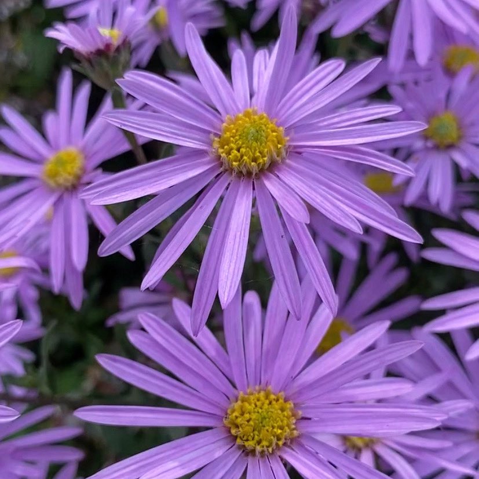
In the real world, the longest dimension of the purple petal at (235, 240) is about 1.8 centimeters.
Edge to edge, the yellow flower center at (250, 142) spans 1.1 centimeters.
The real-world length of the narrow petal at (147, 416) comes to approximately 2.1 centimeters.
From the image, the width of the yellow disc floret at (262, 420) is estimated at 1.0 centimeters.
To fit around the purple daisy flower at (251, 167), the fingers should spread 4.9 centimeters.
